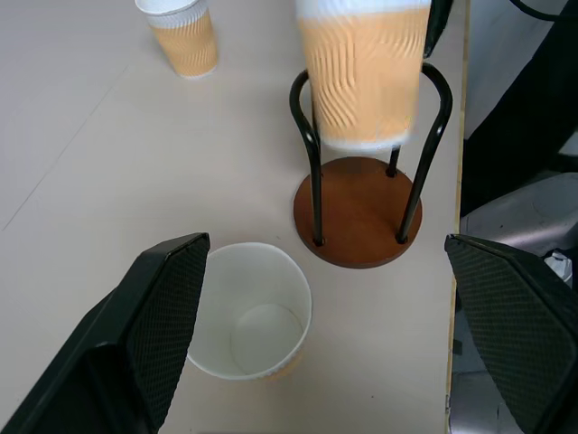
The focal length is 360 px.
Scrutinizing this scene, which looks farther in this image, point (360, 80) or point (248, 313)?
point (248, 313)

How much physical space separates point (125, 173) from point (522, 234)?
1.523ft

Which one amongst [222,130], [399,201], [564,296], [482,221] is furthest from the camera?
[482,221]

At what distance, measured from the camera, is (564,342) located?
6.1 centimetres

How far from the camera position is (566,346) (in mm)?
60

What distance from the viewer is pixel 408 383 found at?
0.769 feet

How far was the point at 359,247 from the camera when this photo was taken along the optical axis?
0.276m

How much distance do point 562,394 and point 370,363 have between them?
192mm

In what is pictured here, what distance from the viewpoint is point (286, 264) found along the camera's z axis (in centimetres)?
20.2

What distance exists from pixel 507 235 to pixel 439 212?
22.5cm

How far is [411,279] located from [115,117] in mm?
355

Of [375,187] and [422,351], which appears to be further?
[375,187]

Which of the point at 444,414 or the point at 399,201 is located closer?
the point at 444,414

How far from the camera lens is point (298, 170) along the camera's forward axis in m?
0.329

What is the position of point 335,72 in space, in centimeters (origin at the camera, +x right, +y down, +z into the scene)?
(2.2, -6.8, 16.4)

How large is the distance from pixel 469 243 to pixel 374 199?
20.5cm

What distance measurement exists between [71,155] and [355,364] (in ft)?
1.140

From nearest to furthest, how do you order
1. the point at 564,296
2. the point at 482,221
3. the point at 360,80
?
the point at 564,296 < the point at 360,80 < the point at 482,221

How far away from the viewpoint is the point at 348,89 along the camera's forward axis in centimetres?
16.9

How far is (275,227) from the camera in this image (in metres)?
0.302

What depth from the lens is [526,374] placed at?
0.070 meters

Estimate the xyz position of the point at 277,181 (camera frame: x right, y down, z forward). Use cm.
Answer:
(-1.0, -3.4, 32.5)

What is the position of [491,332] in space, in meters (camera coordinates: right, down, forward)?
(0.047, 0.026, 0.082)
